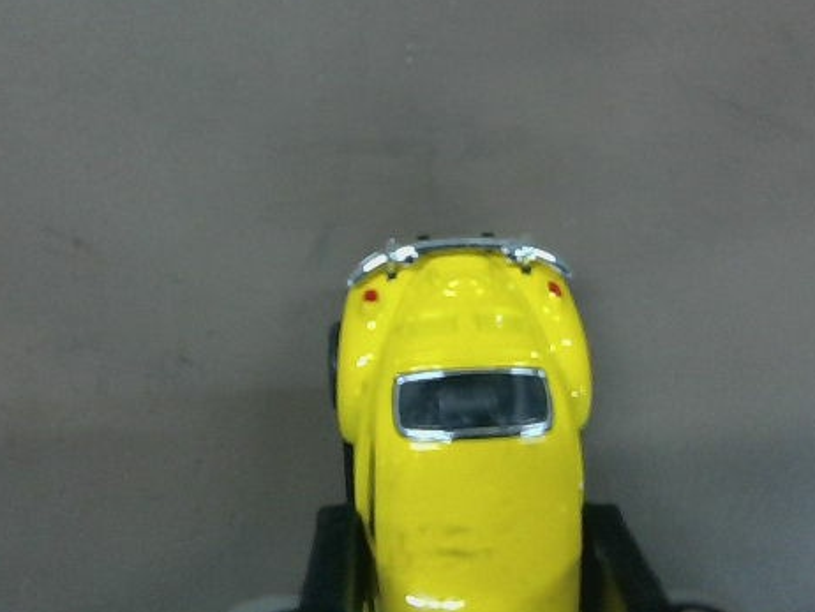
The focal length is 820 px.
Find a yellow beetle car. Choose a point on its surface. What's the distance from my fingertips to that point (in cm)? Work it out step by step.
Where the fingertips would meet: pixel (467, 552), depth: about 16.0 cm
Yellow beetle car: pixel (464, 367), depth: about 13.9 cm
Forward = object depth - fingertip depth = 13.9 - 16.0 = -2.1 cm
Right of the fingertips: about -0.2 cm
Down from the fingertips: about -3.9 cm
Distance = sqrt(forward^2 + right^2 + down^2) = sqrt((-2.1)^2 + (-0.2)^2 + (-3.9)^2) = 4.4 cm
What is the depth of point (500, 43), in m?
0.160
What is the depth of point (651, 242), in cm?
17.2
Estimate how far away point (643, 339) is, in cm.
17.7
